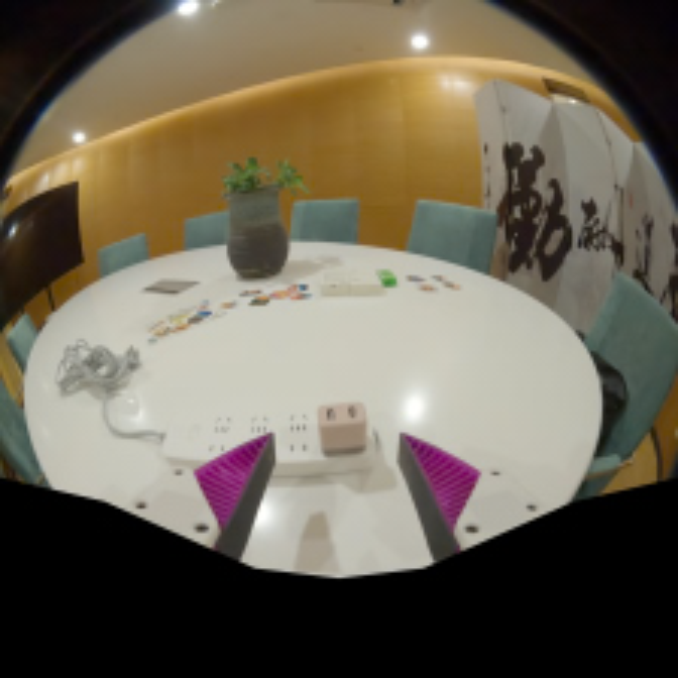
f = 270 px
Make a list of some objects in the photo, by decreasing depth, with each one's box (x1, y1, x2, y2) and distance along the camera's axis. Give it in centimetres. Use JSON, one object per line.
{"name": "teal chair", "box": [185, 212, 230, 251], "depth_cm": 166.7}
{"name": "teal chair", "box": [291, 200, 360, 245], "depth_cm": 161.9}
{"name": "teal chair", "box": [409, 200, 496, 272], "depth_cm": 117.7}
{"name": "grey notebook", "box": [145, 278, 197, 294], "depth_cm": 81.0}
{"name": "dark grey plant pot", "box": [227, 185, 288, 278], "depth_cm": 69.3}
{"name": "green plant", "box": [224, 157, 309, 197], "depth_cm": 59.7}
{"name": "white power strip", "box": [163, 409, 378, 475], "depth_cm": 23.4}
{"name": "pink plug adapter", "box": [318, 403, 366, 451], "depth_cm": 21.2}

